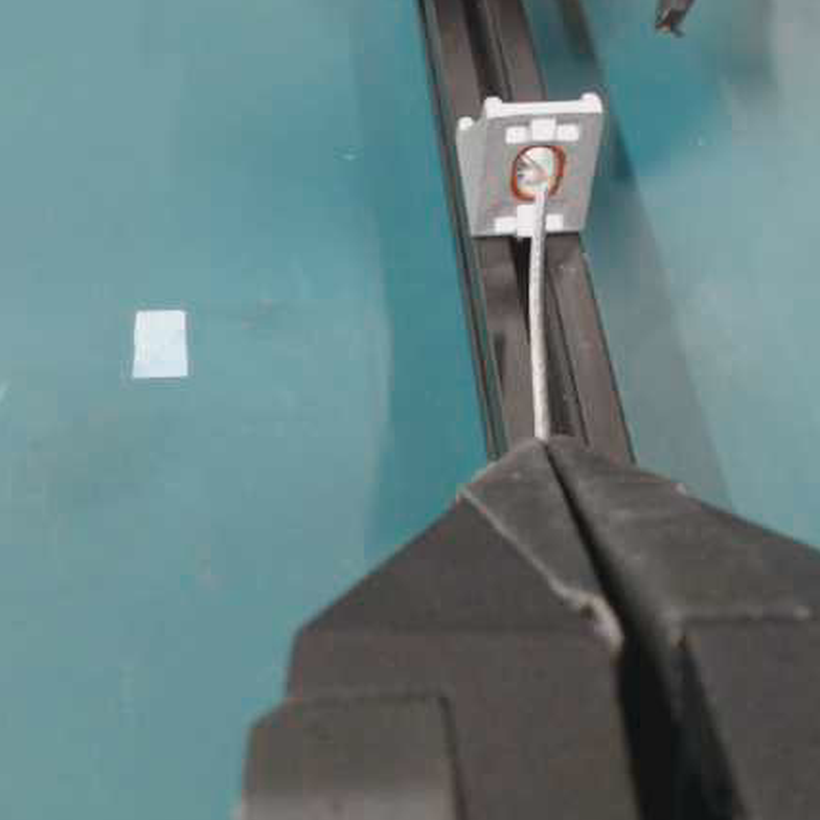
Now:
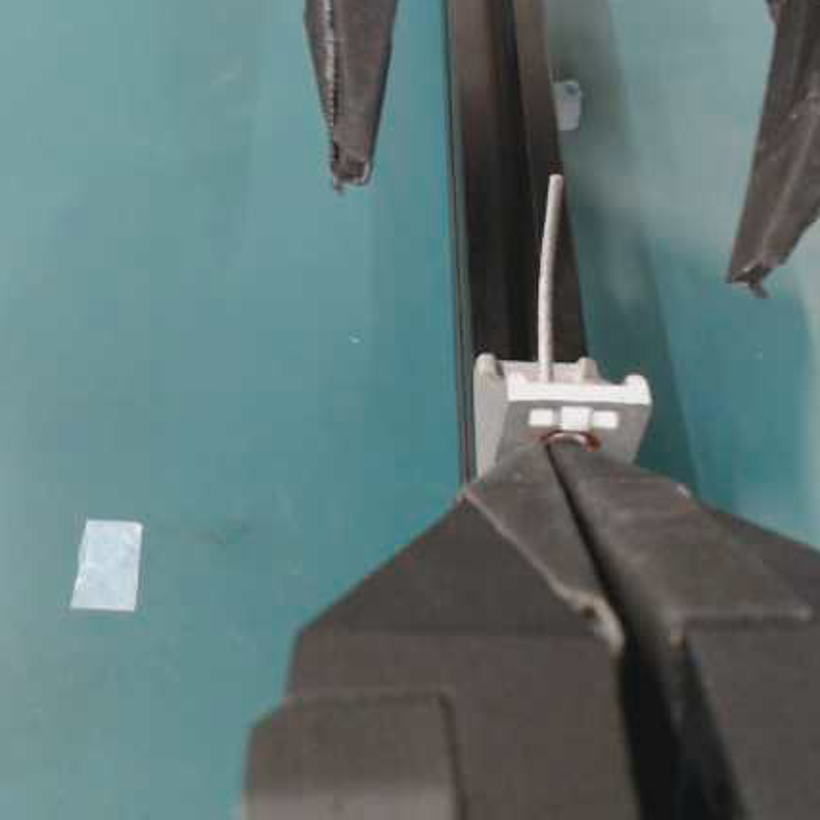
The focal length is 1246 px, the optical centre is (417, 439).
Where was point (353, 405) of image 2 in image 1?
[355, 209]
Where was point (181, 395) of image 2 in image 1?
[205, 212]
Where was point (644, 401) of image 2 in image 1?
[598, 110]
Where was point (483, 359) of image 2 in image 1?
[464, 121]
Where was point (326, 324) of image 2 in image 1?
[324, 149]
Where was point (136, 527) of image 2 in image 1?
[181, 314]
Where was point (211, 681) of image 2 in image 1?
[259, 424]
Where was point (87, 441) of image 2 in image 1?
[129, 252]
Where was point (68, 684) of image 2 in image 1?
[138, 435]
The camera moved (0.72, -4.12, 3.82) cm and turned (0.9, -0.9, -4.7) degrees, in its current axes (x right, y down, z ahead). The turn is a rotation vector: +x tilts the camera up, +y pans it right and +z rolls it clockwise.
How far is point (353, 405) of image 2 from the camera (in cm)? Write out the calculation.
Match in image 1: (355, 209)
Lens distortion: small
Corrected for the turn = (355, 209) rotated by (-0.9, 0.9, 4.7) degrees = (393, 226)
Shift in y = 226 - 405 = -179 px
Pixels from centre = 226 - 439 = -213 px
Depth = (focal length * move down - pixels from centre * move ahead) / shift = (1246 * (-4.12) - (-213) * 3.82) / (-179) = (-5133.52 - (-813.66)) / (-179) = -4319.86 / (-179) = 24.1 cm
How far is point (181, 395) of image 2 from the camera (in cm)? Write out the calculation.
Match in image 1: (205, 212)
Lens distortion: small
Corrected for the turn = (205, 212) rotated by (-0.9, 0.9, 4.7) degrees = (244, 217)
Shift in y = 217 - 395 = -178 px
Pixels from centre = 217 - 439 = -222 px
Depth = (focal length * move down - pixels from centre * move ahead) / shift = (1246 * (-4.12) - (-222) * 3.82) / (-178) = (-5133.52 - (-848.04)) / (-178) = -4285.48 / (-178) = 24.1 cm
